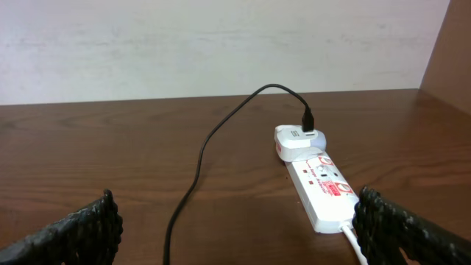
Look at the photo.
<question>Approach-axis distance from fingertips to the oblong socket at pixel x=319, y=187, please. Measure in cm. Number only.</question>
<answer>17.3</answer>
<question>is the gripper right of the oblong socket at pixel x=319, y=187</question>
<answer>no</answer>
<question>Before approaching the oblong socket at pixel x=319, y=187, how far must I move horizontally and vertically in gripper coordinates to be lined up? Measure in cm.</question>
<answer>right by 10.8 and down by 11.8</answer>
